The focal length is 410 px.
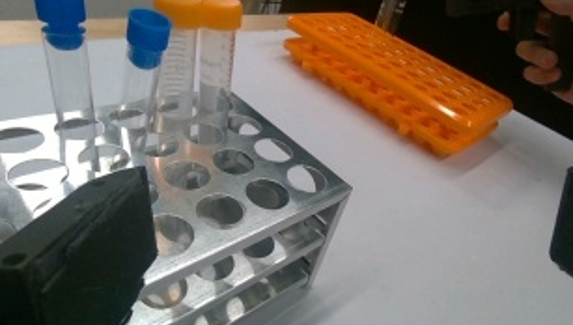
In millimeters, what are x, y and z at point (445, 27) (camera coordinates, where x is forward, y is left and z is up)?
(1179, -470, 400)

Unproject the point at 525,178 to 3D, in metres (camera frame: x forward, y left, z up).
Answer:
(0.392, -0.240, -0.016)

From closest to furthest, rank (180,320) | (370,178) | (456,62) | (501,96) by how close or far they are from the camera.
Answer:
(180,320) → (370,178) → (501,96) → (456,62)

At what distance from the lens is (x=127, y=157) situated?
0.553 ft

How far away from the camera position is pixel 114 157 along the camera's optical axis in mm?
167

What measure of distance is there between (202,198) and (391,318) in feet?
0.44

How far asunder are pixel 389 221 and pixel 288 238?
0.12 m

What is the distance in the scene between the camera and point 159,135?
18.6 cm

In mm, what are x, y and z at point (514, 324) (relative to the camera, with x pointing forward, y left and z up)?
(240, -142, -100)

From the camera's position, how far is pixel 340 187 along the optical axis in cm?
18.8

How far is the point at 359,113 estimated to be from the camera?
41.8 centimetres

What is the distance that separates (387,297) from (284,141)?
113 mm

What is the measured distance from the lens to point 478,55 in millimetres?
1115

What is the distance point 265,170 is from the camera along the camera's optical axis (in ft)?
0.60

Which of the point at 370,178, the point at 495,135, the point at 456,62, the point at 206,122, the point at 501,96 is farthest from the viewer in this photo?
the point at 456,62

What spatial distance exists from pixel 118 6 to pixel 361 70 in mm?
1439

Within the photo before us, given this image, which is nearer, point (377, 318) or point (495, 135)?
point (377, 318)

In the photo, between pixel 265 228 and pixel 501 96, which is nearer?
pixel 265 228

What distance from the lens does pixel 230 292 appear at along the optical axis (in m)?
0.17

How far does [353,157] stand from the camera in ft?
1.15

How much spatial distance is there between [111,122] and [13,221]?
0.215 ft

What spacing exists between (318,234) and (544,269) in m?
0.20

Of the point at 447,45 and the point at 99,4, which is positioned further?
the point at 99,4
